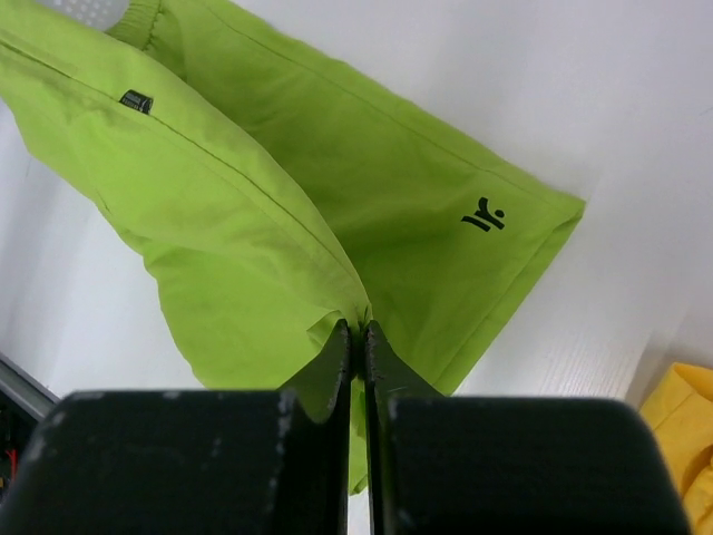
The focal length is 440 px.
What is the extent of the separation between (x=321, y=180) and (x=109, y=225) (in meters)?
0.267

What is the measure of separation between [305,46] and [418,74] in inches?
4.65

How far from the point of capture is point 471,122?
1.212ft

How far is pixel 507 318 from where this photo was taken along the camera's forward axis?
0.345 m

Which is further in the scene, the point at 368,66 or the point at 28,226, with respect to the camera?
the point at 28,226

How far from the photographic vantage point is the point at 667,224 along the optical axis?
319 mm

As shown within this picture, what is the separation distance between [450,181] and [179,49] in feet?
1.099

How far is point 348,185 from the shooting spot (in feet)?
1.292

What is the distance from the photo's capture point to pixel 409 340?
367 mm

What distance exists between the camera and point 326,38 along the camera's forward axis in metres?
0.420

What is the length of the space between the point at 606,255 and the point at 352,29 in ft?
1.005

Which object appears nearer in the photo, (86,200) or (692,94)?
(692,94)

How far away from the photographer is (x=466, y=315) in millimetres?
357

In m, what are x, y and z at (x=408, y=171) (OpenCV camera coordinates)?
(0.045, -0.078, 0.380)

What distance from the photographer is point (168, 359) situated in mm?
449

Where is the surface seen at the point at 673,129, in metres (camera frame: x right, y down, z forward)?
(0.243, -0.098, 0.322)

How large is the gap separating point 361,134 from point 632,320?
0.273m

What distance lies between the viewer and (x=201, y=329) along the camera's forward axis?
0.424 metres

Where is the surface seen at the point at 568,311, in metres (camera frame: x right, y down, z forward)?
(0.168, 0.042, 0.336)

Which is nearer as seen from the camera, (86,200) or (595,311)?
(595,311)

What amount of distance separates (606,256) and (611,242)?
0.46 inches
